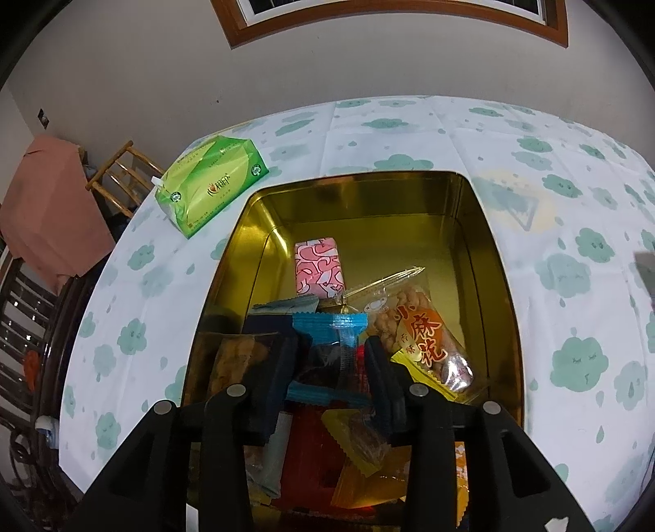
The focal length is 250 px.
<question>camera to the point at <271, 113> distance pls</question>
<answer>992 millimetres</answer>
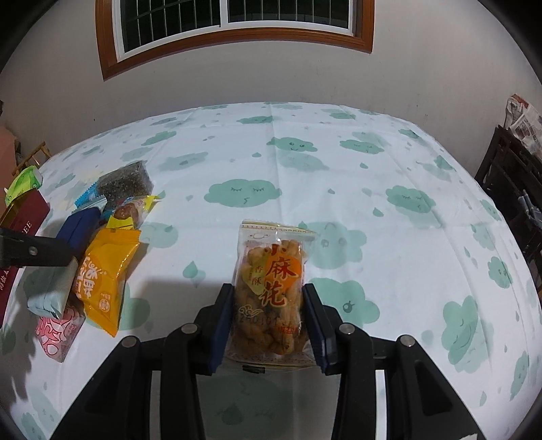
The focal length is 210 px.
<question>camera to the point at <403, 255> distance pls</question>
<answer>146 millimetres</answer>
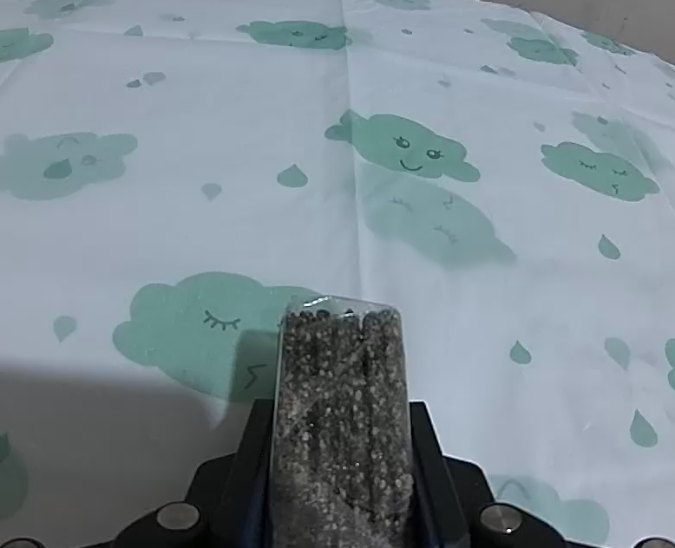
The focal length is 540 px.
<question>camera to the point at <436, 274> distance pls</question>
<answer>179 millimetres</answer>
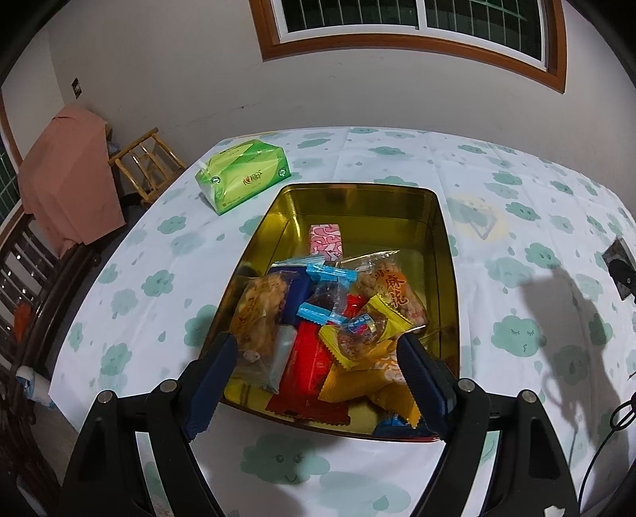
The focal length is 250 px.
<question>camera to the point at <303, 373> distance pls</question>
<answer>172 millimetres</answer>
